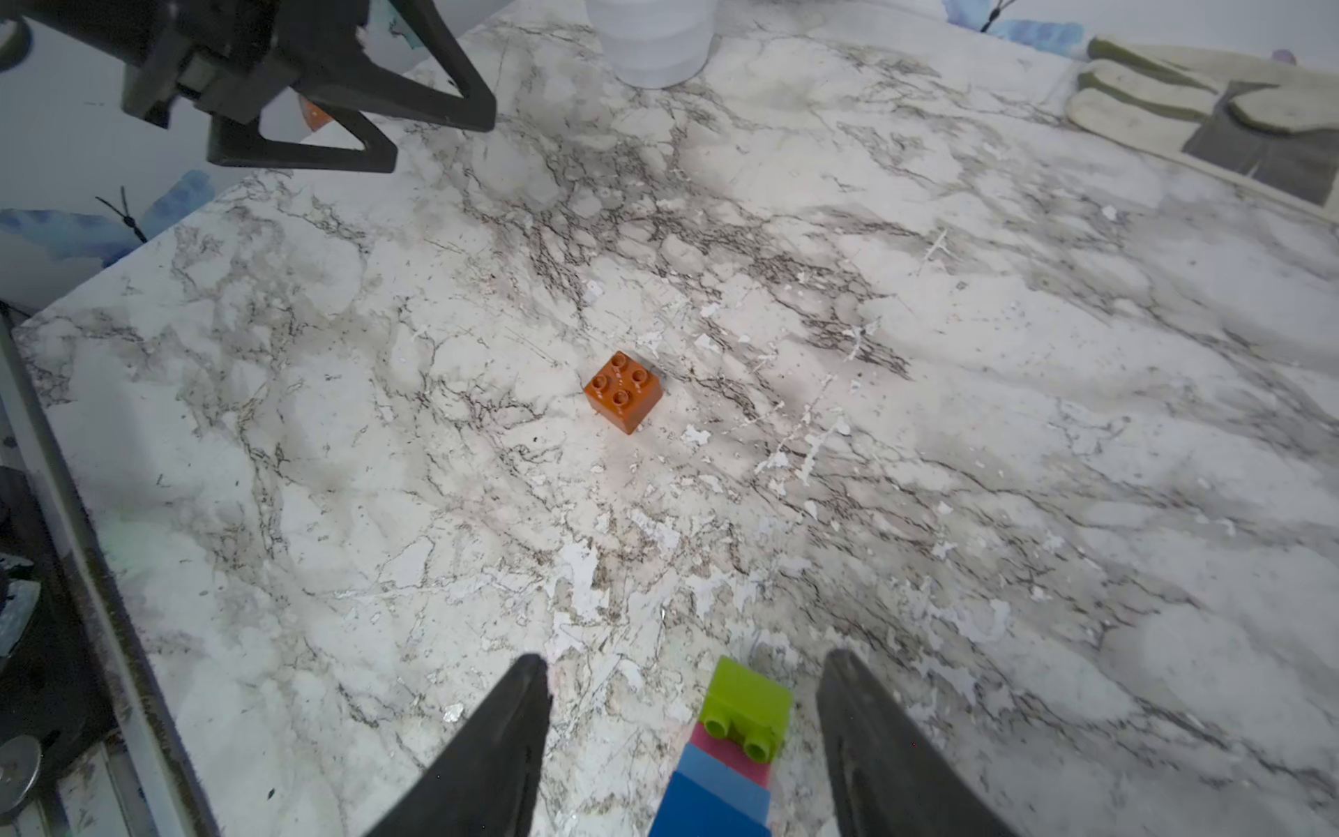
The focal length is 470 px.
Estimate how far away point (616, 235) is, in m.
0.344
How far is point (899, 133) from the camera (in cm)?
36.0
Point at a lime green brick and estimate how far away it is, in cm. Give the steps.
Location: (746, 707)
Endpoints: (707, 692), (786, 732)
Size in the image = √((786 - 707)² + (732 - 692)²) = 89 px
Real size ≈ 3.2 cm
Depth = focal length · real size / size in the image = 470 · 3.2 / 89 = 16.9 cm
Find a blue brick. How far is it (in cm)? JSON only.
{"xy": [704, 809], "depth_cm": 13.8}
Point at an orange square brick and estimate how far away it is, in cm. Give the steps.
Location: (625, 390)
Endpoints: (599, 372), (648, 412)
Size in the image = √((648 - 599)² + (412 - 372)²) = 63 px
Real size ≈ 3.6 cm
Depth = focal length · real size / size in the image = 470 · 3.6 / 63 = 26.9 cm
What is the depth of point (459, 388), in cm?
30.1
